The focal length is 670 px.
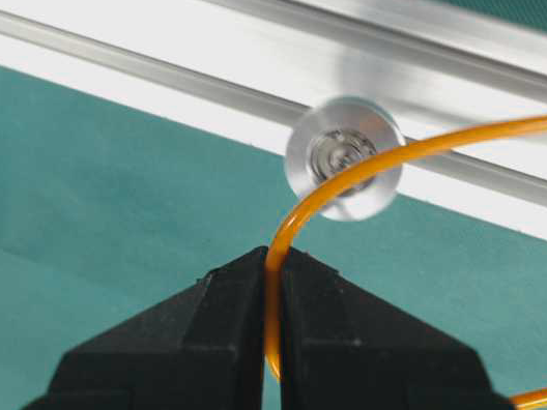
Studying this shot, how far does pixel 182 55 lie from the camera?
22.7 cm

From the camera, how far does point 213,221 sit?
0.27 m

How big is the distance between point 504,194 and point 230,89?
0.10 metres

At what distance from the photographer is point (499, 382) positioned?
0.874ft

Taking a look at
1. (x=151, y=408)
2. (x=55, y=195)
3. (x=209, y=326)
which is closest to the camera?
(x=151, y=408)

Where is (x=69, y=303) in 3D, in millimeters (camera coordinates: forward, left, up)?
(304, 92, -45)

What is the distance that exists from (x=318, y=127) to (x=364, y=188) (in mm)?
21

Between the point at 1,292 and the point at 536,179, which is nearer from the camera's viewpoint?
the point at 536,179

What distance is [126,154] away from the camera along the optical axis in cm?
27.1

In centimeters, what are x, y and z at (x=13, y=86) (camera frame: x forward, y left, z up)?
(27.2, 10.4, 4.8)

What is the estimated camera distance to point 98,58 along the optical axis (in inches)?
9.34

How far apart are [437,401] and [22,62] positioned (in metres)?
0.21

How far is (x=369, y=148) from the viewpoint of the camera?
0.606 ft

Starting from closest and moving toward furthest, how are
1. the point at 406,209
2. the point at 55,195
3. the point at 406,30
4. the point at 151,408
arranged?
the point at 151,408 < the point at 406,30 < the point at 406,209 < the point at 55,195

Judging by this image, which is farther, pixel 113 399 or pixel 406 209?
pixel 406 209

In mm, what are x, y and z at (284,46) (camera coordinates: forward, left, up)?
(219, -4, 51)

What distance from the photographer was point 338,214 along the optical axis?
19.1cm

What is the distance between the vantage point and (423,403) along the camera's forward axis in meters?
0.07

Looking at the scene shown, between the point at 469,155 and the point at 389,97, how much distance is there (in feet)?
0.11

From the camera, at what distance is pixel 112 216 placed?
283mm

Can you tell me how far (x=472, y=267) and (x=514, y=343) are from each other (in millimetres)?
36

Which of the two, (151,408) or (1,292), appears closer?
(151,408)

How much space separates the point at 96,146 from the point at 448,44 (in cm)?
14.3
